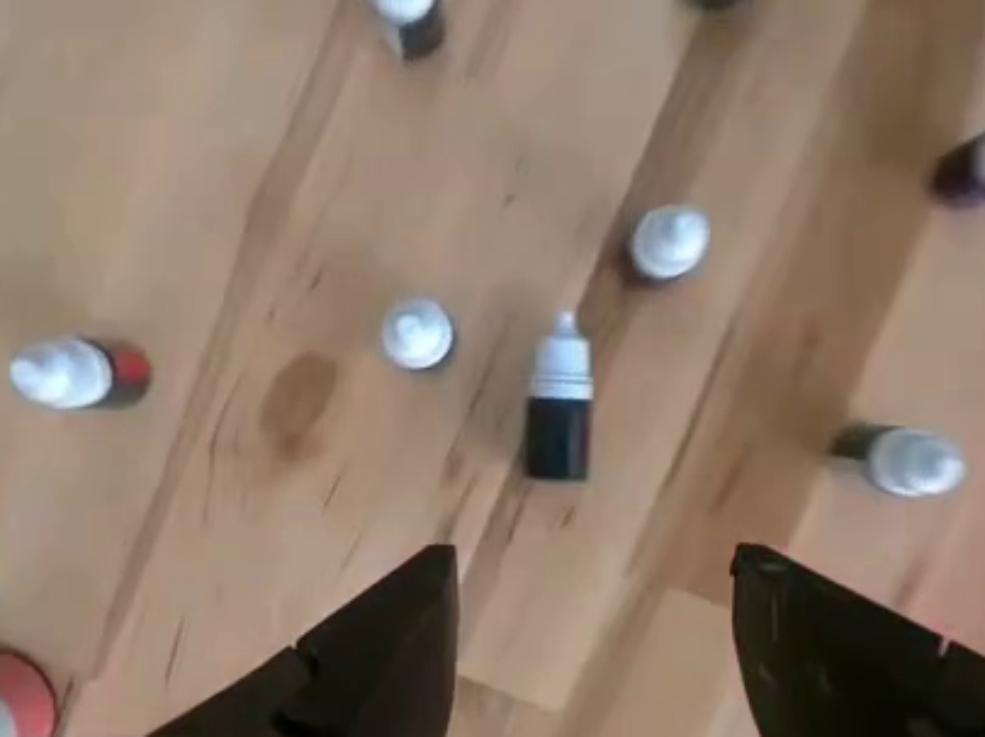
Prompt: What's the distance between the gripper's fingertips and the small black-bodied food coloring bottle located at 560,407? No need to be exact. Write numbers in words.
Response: Eleven centimetres

